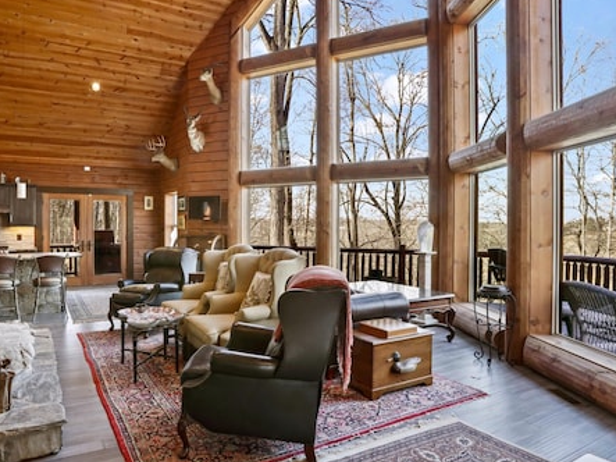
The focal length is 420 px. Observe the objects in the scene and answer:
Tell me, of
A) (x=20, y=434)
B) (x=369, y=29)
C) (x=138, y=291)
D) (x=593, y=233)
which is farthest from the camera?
(x=369, y=29)

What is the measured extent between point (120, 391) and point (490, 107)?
553cm

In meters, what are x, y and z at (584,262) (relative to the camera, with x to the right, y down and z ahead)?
(2.62, 0.29, 4.40)

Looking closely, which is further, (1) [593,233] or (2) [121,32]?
(2) [121,32]

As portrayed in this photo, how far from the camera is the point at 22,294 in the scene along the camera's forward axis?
5831mm

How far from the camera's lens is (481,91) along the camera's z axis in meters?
6.00

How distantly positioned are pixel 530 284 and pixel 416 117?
11.8 feet

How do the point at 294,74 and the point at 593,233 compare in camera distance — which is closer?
the point at 593,233

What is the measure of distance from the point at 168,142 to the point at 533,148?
23.9 feet

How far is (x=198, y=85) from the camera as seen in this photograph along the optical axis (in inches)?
323

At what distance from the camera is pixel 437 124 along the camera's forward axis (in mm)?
6220

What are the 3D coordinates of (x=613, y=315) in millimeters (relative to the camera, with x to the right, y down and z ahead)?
(2358, 651, 3625)

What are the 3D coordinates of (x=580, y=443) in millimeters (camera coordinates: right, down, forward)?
(1655, 1302, 2857)

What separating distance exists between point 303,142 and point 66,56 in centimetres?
446

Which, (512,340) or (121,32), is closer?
(512,340)

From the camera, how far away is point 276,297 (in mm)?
3876

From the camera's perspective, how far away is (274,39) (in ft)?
26.1

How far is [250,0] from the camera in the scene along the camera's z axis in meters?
7.57

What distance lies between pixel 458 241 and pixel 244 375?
4.41m

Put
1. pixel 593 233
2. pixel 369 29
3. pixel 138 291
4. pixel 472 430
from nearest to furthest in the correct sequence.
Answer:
pixel 472 430 → pixel 593 233 → pixel 138 291 → pixel 369 29

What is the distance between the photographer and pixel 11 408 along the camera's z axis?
8.23ft

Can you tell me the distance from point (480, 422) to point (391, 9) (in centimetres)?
609

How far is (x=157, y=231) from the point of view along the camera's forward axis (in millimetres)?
9728
